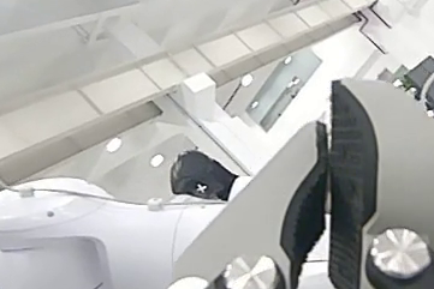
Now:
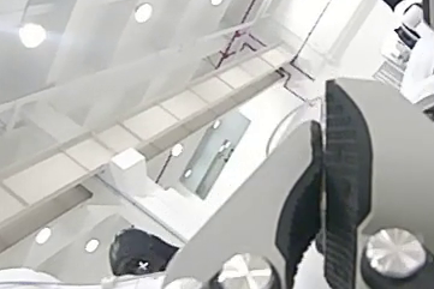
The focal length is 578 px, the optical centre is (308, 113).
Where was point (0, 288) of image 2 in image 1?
[50, 195]
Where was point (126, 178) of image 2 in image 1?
[196, 101]
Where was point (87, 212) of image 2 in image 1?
[155, 129]
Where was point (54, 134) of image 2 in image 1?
[133, 50]
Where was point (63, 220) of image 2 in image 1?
[133, 132]
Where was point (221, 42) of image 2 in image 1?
out of view
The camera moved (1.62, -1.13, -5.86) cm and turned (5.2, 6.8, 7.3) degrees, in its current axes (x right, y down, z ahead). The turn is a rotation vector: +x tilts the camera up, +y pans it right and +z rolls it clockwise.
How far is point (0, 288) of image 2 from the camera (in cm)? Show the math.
In image 1: (50, 195)
Lens distortion: too large to triangulate
Estimated depth: about 55.5 cm
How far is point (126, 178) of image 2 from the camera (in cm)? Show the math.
In image 1: (196, 101)
Lens distortion: small
With the camera's turn undone = (196, 101) rotated by (-5.2, -6.8, -7.3) degrees = (125, 173)
Parallax in y = 173 - 178 = -5 px, too small to triangulate
Estimated depth: about 570.9 cm
